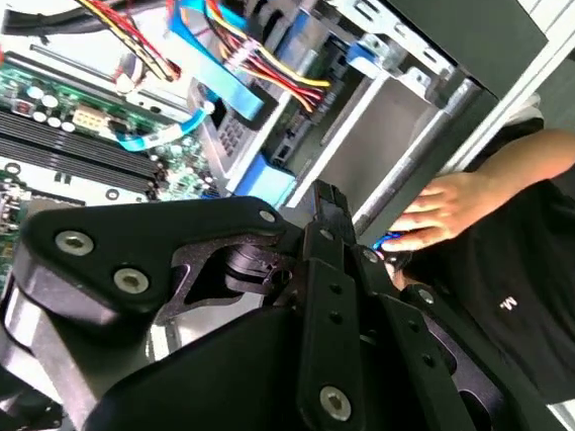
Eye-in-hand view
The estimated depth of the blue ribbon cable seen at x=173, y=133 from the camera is twenty-eight centimetres.
